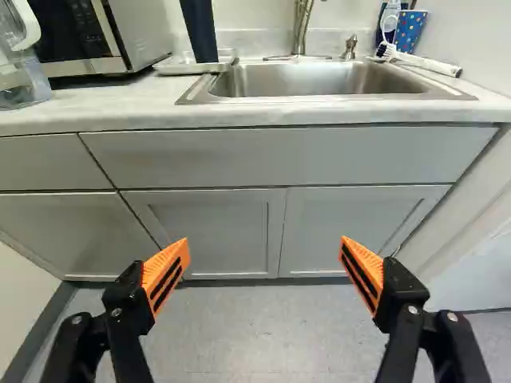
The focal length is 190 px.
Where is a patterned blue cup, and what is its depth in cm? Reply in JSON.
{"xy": [409, 31], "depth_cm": 63.2}
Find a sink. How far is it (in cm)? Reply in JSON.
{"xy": [319, 80], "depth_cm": 72.7}
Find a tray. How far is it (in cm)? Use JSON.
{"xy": [195, 67], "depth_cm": 55.5}
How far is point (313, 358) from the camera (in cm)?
74.6
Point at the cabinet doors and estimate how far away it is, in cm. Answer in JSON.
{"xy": [212, 231], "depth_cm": 65.3}
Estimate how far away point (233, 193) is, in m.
0.517
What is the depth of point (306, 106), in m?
0.368
